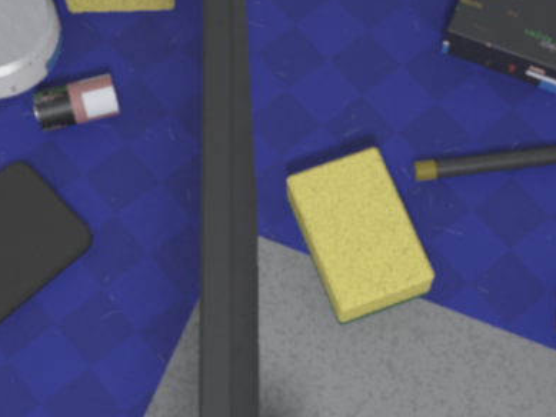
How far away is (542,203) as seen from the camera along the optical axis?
29.77 inches

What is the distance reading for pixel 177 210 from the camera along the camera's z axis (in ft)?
2.480

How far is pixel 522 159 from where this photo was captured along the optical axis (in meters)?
0.755

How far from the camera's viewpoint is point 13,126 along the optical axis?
2.556ft

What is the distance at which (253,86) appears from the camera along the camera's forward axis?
2.589 ft

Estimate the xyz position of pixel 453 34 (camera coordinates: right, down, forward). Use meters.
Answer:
(0.113, -0.112, 0.773)

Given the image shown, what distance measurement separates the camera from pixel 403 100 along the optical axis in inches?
30.89

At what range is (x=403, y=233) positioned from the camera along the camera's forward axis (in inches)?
28.11

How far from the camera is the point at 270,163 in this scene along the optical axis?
76.8 centimetres

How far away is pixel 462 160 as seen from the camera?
0.754m
